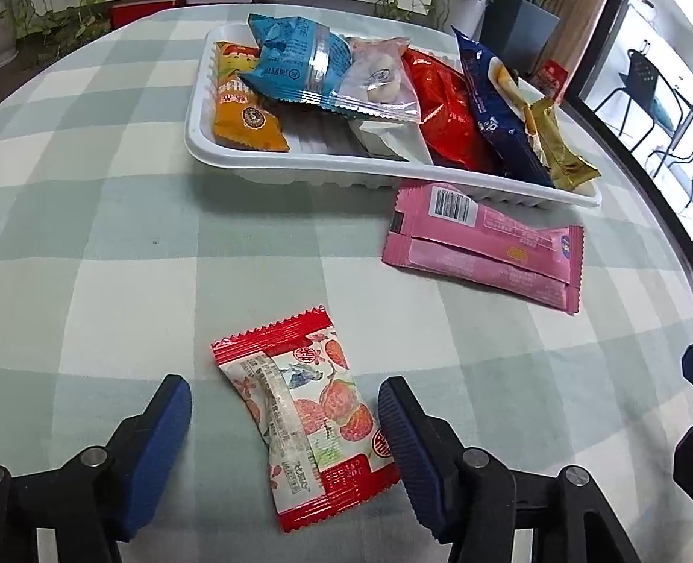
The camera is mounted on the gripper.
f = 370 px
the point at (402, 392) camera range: 112 millimetres
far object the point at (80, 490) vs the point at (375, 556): the point at (375, 556)
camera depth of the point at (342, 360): 134 millimetres
